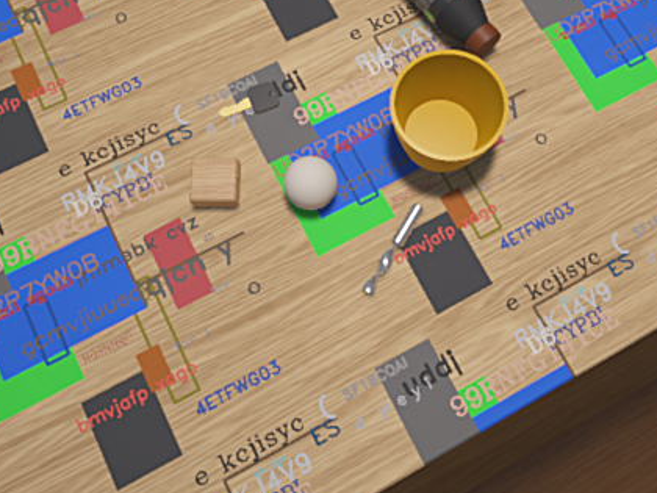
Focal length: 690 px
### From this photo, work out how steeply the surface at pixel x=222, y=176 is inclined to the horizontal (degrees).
0°.

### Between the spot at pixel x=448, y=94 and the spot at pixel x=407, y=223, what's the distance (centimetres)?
11.8 centimeters.

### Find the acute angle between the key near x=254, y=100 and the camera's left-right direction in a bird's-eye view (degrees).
22°.

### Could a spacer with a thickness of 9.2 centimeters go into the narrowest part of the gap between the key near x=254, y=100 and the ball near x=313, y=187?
No.

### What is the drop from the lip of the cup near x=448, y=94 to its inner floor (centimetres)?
6.3 centimeters.

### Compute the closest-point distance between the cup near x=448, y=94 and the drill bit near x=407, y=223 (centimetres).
3.1 centimeters.

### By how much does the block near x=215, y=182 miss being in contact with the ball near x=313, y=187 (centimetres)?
3.8 centimeters.

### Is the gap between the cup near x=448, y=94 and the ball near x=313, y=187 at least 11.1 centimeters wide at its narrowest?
No.

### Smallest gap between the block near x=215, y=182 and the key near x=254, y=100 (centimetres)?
4.2 centimeters.

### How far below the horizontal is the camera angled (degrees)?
78°.

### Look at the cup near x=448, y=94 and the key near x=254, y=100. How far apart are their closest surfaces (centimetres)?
10.4 centimeters.

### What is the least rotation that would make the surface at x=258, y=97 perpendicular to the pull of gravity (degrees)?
1°.

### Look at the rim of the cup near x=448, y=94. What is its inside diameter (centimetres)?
8.4 centimeters.

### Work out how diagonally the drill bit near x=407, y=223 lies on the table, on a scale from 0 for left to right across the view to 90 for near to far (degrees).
58°.

